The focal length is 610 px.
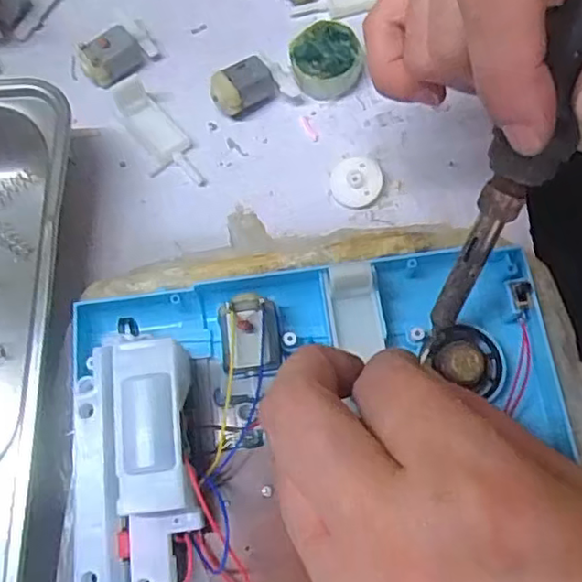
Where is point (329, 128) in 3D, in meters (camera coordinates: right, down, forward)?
(0.018, -0.077, 0.289)

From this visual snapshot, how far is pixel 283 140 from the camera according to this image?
28.8 centimetres

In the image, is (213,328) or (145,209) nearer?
(213,328)

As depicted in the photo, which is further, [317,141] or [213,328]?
[317,141]

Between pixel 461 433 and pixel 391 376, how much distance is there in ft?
0.089

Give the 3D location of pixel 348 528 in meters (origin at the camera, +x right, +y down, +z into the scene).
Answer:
(0.013, 0.055, 0.142)

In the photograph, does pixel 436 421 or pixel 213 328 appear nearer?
pixel 436 421

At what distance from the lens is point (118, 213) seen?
27.8 centimetres

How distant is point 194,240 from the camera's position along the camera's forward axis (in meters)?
0.272

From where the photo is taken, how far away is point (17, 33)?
1.019ft

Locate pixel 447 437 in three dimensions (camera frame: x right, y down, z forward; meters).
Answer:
(0.037, 0.035, 0.144)

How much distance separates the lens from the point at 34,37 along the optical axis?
0.312m

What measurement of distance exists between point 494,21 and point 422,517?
11.5cm

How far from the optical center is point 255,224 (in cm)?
23.5

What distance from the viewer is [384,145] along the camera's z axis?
28.5cm

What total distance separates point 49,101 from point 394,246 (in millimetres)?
152

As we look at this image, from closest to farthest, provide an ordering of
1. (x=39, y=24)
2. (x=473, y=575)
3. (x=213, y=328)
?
1. (x=473, y=575)
2. (x=213, y=328)
3. (x=39, y=24)

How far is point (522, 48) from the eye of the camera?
0.145 meters

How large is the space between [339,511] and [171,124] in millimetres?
207

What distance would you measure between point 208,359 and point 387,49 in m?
0.124

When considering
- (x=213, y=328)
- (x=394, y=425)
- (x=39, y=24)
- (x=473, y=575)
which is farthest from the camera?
(x=39, y=24)

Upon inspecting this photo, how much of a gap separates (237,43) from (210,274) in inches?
5.62

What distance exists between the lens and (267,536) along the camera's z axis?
196 mm
